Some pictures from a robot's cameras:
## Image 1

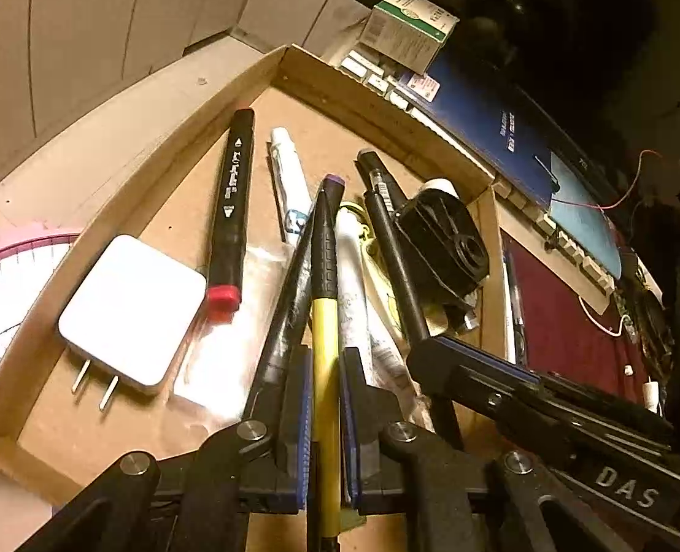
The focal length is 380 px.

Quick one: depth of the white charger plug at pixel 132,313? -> 12.1 centimeters or so.
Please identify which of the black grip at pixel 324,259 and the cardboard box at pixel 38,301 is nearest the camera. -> It looks like the cardboard box is nearer.
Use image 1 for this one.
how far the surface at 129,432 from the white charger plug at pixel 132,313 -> Around 4.8 centimeters.
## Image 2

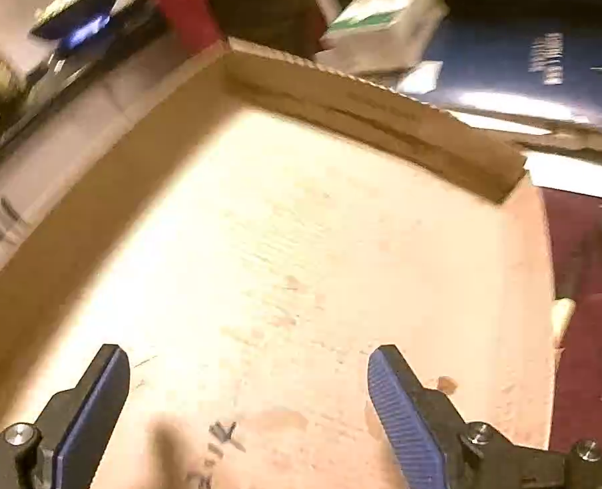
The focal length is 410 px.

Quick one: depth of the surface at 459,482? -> About 6.5 centimeters from the camera.
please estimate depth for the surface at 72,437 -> It's roughly 6.7 centimeters from the lens.
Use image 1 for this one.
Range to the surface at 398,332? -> Roughly 17.4 centimeters from the viewpoint.
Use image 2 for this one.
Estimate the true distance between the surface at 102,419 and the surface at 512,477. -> 9.2 centimeters
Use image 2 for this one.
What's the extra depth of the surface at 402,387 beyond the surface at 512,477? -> 3.1 centimeters, approximately.
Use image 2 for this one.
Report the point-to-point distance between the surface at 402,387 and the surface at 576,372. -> Approximately 11.1 centimeters.
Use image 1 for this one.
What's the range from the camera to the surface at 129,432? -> Roughly 12.0 centimeters from the viewpoint.
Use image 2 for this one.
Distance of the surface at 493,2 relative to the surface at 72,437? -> It's about 44.1 centimeters.
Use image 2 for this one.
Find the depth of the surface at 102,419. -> 8.5 centimeters from the camera.
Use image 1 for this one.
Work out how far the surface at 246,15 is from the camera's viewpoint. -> I'd estimate 136.5 centimeters.
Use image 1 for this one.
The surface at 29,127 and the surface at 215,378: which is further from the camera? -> The surface at 29,127 lies farther out.
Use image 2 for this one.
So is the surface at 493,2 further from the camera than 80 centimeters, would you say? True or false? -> False.
